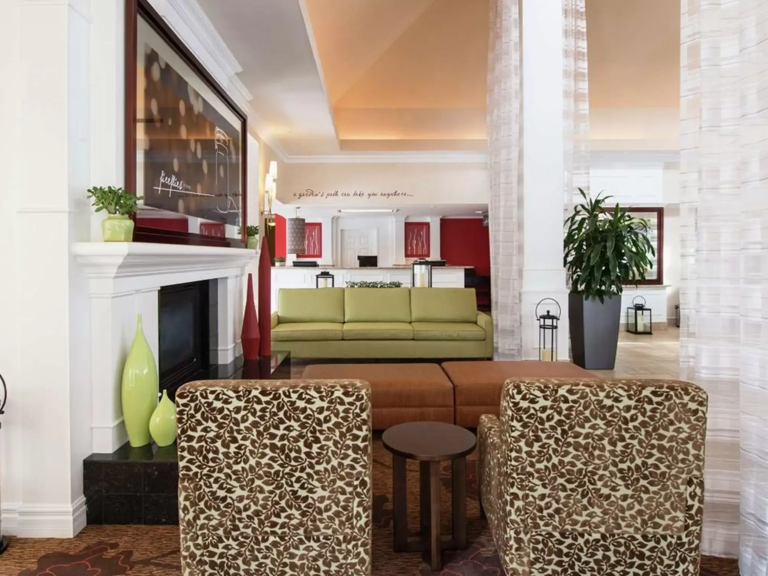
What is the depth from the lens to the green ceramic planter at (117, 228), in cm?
226.2
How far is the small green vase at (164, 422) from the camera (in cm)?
244.1
